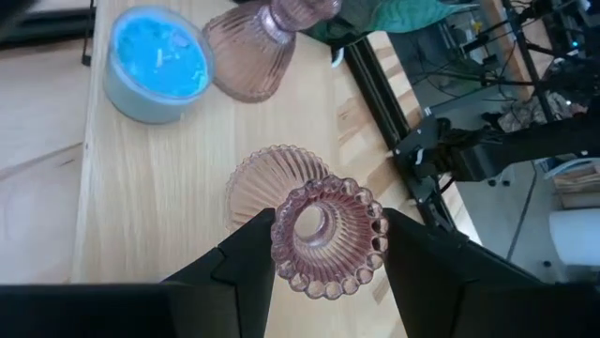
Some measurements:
Between the spot at pixel (373, 51) and the spot at pixel (210, 170), which is at greater depth?
spot at pixel (373, 51)
I'd like the distance from the camera to the spot at pixel (187, 130). In centimetres, please. A rough figure will do.
19
What depth does the camera see the spot at pixel (262, 309) at (centimetres)? A rough figure will do.
8
Distance from camera to the spot at pixel (450, 45): does it exceed 400cm?
No
What's the distance from my viewpoint to the spot at pixel (518, 234) (centimetres)? A rough figure will do.
289
what is distance between the spot at pixel (450, 45) and the spot at pixel (210, 170)
In centimetres, please. A rough figure will do.
281
Can you estimate how far the spot at pixel (187, 130) is from the spot at pixel (373, 51) (centimetres)? A rough figure will do.
53
How far into the scene is the spot at pixel (286, 174), counting from the camera (centimetres)? A rough figure will do.
13
